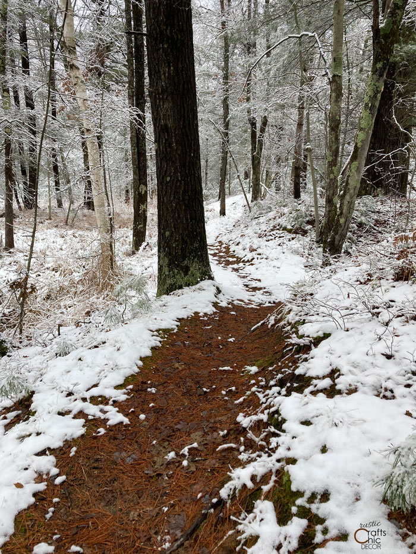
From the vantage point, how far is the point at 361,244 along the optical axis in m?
6.92

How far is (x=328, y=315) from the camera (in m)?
2.72

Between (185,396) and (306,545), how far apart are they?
154cm

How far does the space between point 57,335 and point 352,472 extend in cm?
379

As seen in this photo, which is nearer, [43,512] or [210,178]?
[43,512]

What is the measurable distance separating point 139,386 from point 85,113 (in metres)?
6.42

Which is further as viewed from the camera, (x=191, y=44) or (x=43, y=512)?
(x=191, y=44)

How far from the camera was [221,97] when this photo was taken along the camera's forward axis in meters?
13.6

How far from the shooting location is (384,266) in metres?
3.19

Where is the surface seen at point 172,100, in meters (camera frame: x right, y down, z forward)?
(-0.53, -2.66, 4.35)

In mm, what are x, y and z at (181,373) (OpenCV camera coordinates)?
(-276, 1003, 3020)

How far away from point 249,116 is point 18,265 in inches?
377

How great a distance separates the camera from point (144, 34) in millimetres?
4090

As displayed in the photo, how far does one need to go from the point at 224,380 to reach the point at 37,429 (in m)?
1.62

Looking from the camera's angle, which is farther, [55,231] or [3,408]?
[55,231]

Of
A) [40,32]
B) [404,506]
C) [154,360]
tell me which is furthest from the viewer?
[40,32]

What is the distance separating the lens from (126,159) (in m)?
19.8

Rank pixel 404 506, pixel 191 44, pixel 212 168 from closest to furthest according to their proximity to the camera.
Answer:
pixel 404 506 → pixel 191 44 → pixel 212 168

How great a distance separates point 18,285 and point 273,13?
9491 mm

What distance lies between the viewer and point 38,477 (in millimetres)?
1938

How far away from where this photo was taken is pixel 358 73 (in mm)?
10555

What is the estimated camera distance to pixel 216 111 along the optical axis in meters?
18.2

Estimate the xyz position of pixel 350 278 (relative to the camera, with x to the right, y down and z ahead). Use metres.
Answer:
(1.70, 0.01, 3.44)
